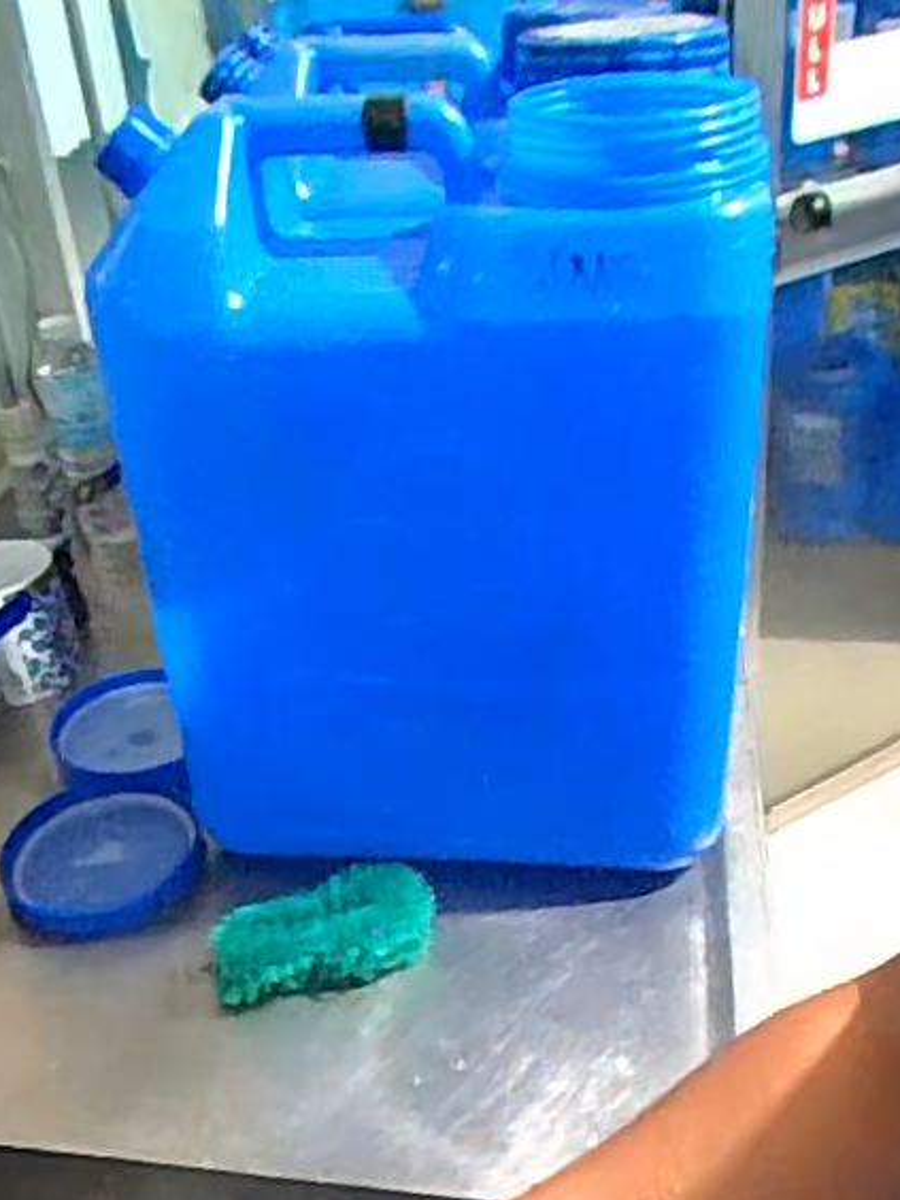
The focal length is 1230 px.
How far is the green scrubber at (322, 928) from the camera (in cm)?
67.7
